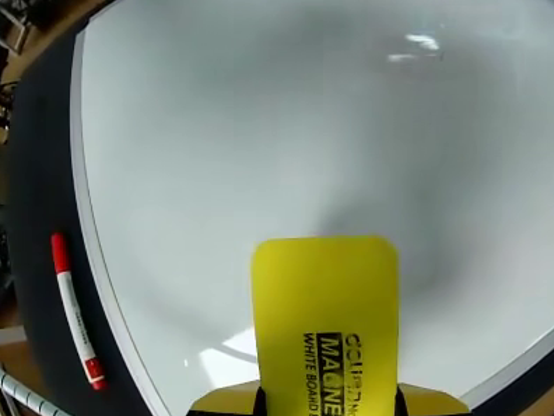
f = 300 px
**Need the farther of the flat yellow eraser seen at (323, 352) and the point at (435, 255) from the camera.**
The point at (435, 255)

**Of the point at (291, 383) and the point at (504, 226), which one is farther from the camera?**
The point at (504, 226)

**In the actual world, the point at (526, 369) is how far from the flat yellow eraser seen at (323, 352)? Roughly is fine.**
21 cm

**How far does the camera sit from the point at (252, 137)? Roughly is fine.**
21 cm

